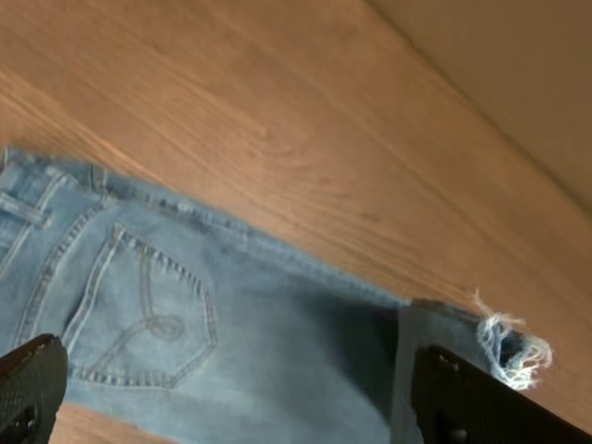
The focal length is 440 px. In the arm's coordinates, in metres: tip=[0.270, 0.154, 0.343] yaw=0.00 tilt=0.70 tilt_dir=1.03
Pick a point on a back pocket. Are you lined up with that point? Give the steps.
Back pocket: pixel (140, 335)
Spot straight below the gripper: (95, 283)
Offset right in the picture ≈ 0.045 m
Offset up in the picture ≈ -0.049 m
Picture right, in the arm's axes = (cos(yaw), sin(yaw)) = (cos(0.00), sin(0.00)) = (1.000, 0.000)
Picture up, in the arm's axes = (-sin(yaw), cos(yaw)) = (0.000, 1.000)
Move = offset right × picture right + offset up × picture up = 0.045 × (1.000, 0.000) + (-0.049) × (0.000, 1.000) = (0.045, -0.049) m
New position = tip + move = (0.270, 0.154) + (0.045, -0.049) = (0.315, 0.105) m
Length of the move = √(0.045² + (-0.049)²) = 0.067 m
Lined up (within 0.02 m)? 0.067 ≥ 0.02, so no
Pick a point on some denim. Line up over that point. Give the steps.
Denim: pixel (235, 344)
Spot straight below the gripper: (95, 283)
Offset right in the picture ≈ 0.150 m
Offset up in the picture ≈ -0.067 m
Picture right, in the arm's axes = (cos(yaw), sin(yaw)) = (cos(0.00), sin(0.00)) = (1.000, 0.000)
Picture up, in the arm's axes = (-sin(yaw), cos(yaw)) = (0.000, 1.000)
Move = offset right × picture right + offset up × picture up = 0.150 × (1.000, 0.000) + (-0.067) × (0.000, 1.000) = (0.150, -0.067) m
New position = tip + move = (0.270, 0.154) + (0.150, -0.067) = (0.420, 0.087) m
Length of the move = √(0.150² + (-0.067)²) = 0.164 m
Lined up to begin with (within 0.02 m)? 0.164 ≥ 0.02, so no
